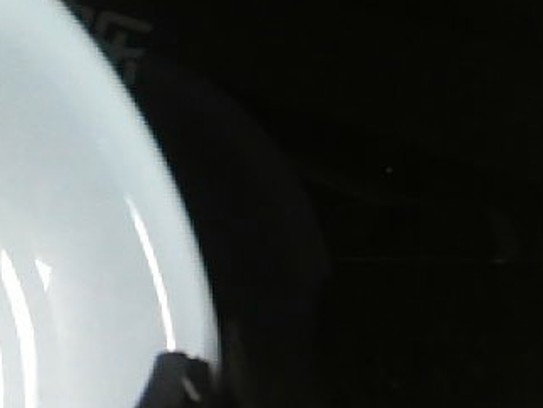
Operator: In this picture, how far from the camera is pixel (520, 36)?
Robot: It's about 17.4 cm away.
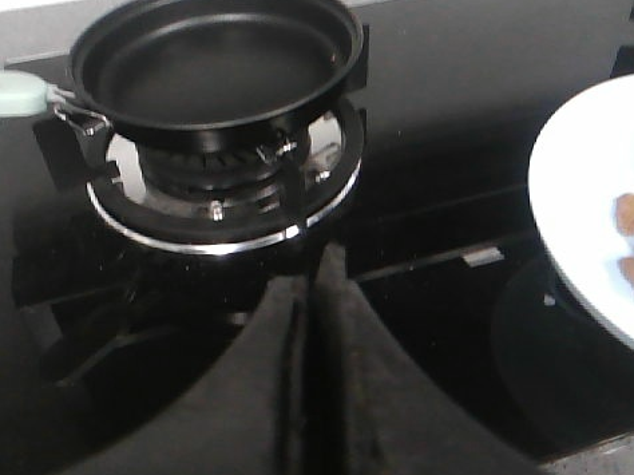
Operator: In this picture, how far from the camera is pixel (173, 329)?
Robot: It's about 34.0 cm away.
